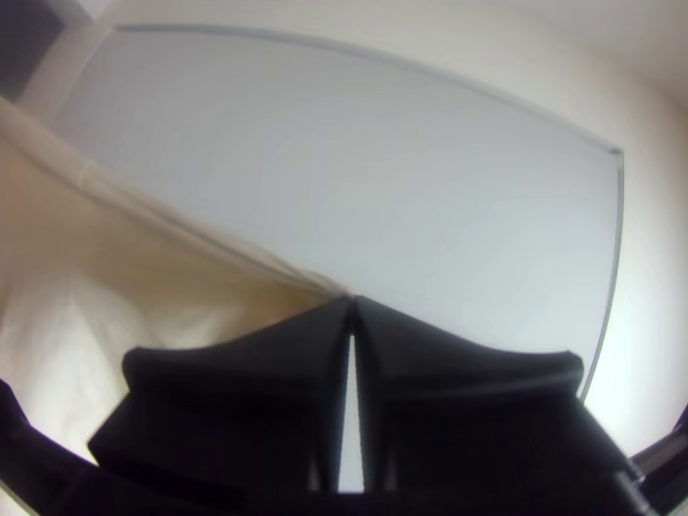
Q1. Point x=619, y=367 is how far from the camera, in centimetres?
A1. about 24.5 centimetres

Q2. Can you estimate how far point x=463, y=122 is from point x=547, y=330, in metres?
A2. about 0.216 metres

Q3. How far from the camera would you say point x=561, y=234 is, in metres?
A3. about 0.270 metres

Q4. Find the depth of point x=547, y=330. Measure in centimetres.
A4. about 26.1 centimetres

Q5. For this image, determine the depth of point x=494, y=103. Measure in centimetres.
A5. about 28.7 centimetres

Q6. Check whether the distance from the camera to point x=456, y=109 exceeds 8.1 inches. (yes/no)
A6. yes

